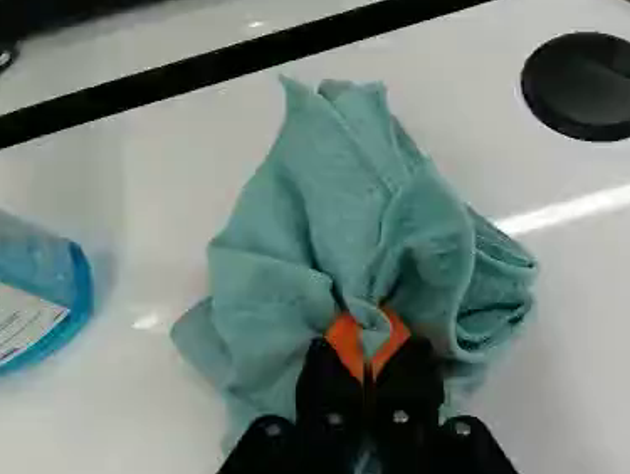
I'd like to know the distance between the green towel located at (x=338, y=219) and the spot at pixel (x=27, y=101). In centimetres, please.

Approx. 30.5 centimeters.

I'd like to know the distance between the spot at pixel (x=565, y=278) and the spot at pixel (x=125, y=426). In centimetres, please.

Approx. 25.1 centimeters.

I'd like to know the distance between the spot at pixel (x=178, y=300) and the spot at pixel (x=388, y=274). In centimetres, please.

Approx. 15.0 centimeters.

